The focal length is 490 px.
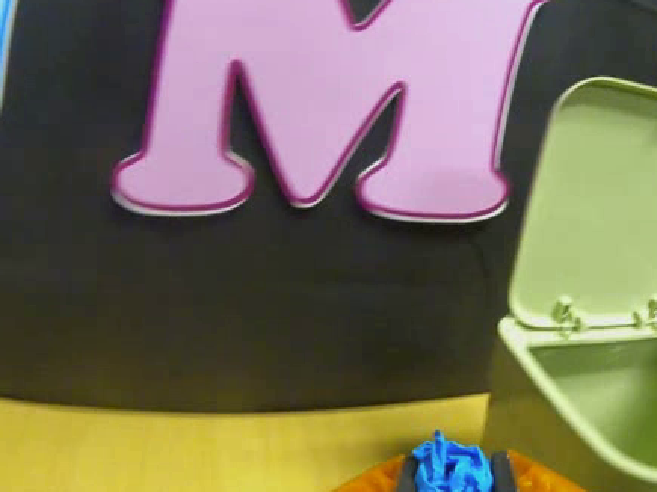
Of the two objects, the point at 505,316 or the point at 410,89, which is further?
the point at 505,316

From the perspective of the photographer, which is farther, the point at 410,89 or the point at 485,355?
the point at 485,355

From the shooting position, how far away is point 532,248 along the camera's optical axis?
1.003 feet

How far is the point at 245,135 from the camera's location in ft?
1.274

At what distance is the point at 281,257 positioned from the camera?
1.457 ft

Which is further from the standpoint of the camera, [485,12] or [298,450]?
[298,450]

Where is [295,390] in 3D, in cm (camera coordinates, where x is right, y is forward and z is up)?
(-4.5, 54.1, -18.4)

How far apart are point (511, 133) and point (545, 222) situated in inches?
6.01

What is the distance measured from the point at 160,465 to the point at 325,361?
25.0cm

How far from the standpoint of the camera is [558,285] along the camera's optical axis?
320mm

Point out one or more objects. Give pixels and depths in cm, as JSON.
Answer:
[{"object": "blue crumpled paper ball", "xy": [455, 488], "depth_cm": 11.7}]

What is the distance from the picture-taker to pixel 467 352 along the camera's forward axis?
0.538 meters

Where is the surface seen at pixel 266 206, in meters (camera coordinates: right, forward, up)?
(-0.054, 0.419, 0.038)

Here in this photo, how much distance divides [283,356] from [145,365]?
155 millimetres

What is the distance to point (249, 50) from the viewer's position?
0.357 metres

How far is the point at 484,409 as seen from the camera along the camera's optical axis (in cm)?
61.7

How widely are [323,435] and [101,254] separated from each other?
0.357 metres

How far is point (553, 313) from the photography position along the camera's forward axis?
32.8 centimetres
